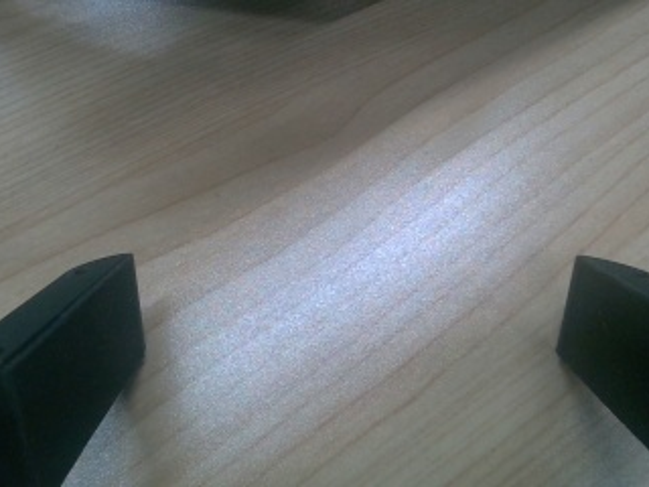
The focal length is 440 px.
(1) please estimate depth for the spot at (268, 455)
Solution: 0.110 meters.
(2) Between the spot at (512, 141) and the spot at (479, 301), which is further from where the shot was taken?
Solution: The spot at (512, 141).
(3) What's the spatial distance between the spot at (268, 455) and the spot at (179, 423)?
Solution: 0.025 meters.
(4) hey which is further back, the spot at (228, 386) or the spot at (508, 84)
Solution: The spot at (508, 84).
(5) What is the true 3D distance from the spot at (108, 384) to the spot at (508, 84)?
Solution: 0.171 meters.
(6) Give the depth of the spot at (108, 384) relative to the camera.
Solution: 0.083 meters.
